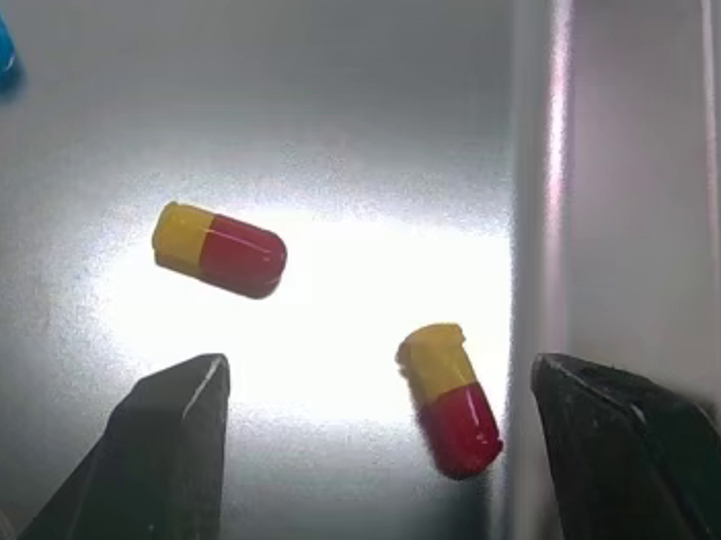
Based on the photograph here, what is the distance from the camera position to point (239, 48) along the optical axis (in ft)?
0.393

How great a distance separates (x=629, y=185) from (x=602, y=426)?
0.038m

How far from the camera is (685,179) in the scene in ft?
0.343

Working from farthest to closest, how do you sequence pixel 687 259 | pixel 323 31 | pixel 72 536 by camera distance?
1. pixel 323 31
2. pixel 687 259
3. pixel 72 536

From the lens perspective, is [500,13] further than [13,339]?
Yes

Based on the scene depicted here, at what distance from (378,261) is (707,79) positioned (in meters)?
0.048

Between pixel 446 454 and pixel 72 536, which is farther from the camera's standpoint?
pixel 446 454

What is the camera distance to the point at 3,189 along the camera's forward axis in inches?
4.22

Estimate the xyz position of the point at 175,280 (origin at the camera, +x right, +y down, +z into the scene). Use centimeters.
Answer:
(-2.5, 0.1, 10.8)

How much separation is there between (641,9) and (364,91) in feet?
0.134

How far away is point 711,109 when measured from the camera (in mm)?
105

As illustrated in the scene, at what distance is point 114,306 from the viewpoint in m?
0.105

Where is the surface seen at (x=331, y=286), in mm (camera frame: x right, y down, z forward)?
(-4, 2, 111)

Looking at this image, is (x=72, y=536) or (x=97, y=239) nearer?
(x=72, y=536)

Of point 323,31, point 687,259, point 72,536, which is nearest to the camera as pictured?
point 72,536

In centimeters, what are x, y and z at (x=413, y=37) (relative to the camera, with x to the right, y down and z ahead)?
(0.8, -3.5, 12.5)

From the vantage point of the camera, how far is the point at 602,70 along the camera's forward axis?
0.397ft

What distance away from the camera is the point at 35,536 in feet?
0.224

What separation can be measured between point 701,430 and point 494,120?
5.7 centimetres

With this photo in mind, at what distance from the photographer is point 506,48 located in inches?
5.01

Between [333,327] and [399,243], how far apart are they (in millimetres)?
16

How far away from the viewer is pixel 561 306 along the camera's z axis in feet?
0.373

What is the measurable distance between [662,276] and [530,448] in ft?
0.091
